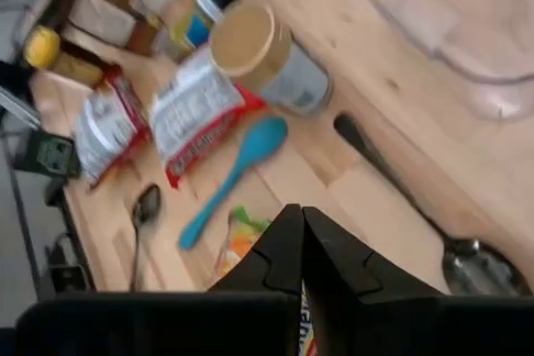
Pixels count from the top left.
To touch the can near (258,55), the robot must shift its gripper 18mm left, 36mm up and 162mm forward.
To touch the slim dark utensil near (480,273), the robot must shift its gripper 134mm right, 103mm down and 104mm forward.
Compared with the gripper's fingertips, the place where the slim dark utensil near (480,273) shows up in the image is lower.
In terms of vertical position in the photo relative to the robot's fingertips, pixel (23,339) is further down.
